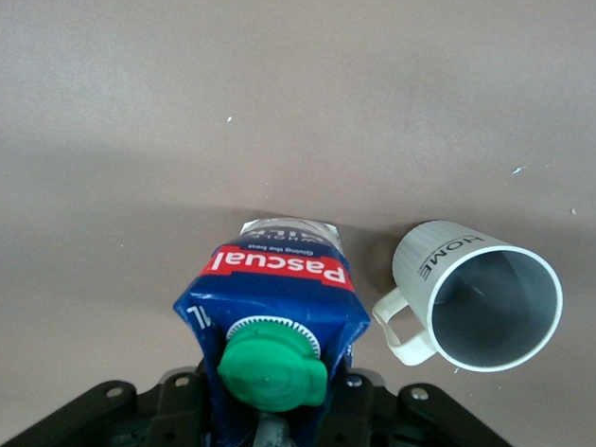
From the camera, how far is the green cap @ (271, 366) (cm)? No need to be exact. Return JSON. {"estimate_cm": 11}
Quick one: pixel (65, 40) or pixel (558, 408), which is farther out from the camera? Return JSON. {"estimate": "pixel (558, 408)"}
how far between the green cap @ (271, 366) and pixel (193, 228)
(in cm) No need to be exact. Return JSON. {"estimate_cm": 20}
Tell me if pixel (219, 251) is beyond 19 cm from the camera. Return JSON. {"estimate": false}
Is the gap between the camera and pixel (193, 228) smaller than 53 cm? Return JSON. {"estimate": true}
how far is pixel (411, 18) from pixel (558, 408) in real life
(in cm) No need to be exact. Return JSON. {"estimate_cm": 36}
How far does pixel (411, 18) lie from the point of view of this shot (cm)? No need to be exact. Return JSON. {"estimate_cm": 27}
